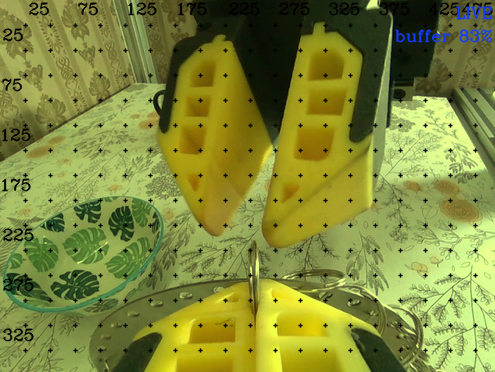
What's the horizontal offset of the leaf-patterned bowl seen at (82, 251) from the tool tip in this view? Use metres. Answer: My estimate is 0.165 m left.
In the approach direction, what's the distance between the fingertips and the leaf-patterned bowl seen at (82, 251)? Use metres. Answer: That'd be 0.163 m.
